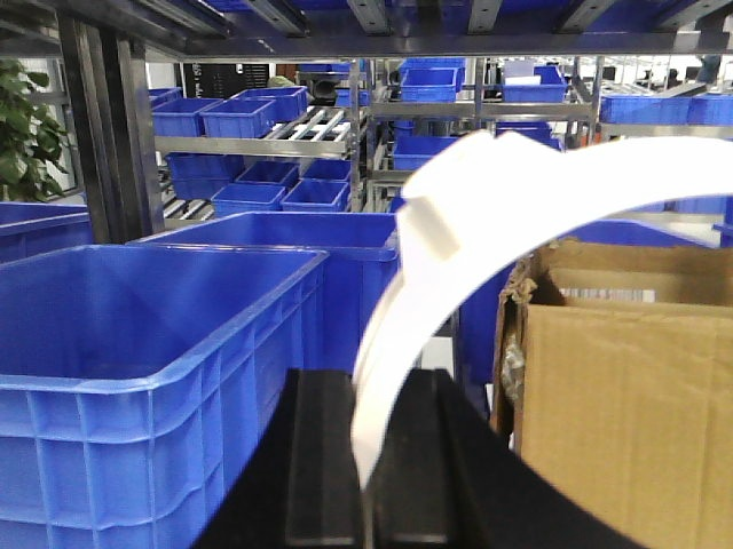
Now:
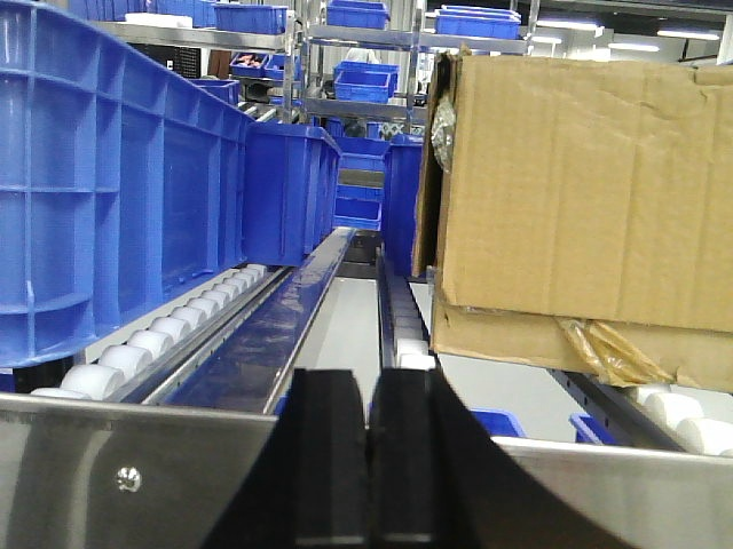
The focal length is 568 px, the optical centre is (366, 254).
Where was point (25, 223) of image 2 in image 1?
[154, 547]
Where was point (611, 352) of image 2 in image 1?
out of view
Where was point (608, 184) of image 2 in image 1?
[683, 433]
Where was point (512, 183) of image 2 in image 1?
[584, 428]
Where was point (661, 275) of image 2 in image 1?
out of view
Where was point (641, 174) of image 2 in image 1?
[717, 425]
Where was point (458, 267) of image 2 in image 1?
hidden
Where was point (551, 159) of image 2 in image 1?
[623, 408]
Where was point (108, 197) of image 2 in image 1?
[214, 465]
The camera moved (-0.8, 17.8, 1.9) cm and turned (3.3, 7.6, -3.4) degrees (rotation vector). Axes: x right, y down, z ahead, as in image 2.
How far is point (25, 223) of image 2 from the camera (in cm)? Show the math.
Match in image 1: (154, 547)
Lens distortion: small
Without the rotation = (154, 547) rotated by (-3.3, -7.6, 3.4) degrees = (34, 594)
Disparity in y = 594 - 223 = 371 px
Pixels from centre = 594 - 254 = 340 px
Depth = (focal length * move down - pixels from centre * move ahead) / disparity = (568 * 17.8 - 340 * 1.9) / 371 = (10110.4 - 646) / 371 = 9464.4 / 371 = 25.5 cm
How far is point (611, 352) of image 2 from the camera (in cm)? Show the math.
Match in image 1: out of view, so can't triangulate
Depth by eye: about 34.5 cm
